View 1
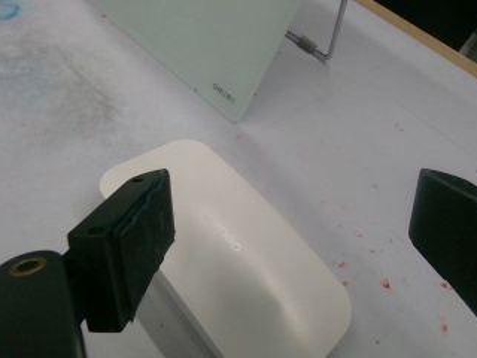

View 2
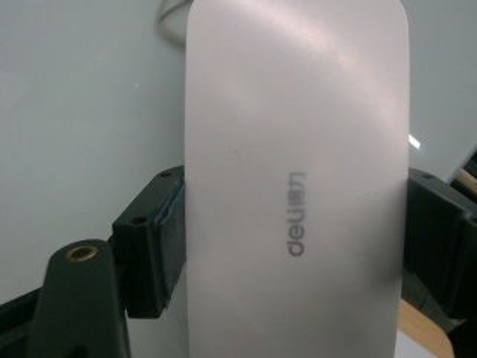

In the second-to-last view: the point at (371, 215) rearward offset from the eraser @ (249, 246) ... 3 cm
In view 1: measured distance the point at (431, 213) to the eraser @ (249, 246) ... 11 cm
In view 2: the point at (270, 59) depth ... 9 cm
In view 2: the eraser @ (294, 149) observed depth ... 9 cm
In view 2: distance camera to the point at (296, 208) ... 9 cm
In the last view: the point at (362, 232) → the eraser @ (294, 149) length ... 3 cm
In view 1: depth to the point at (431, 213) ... 8 cm
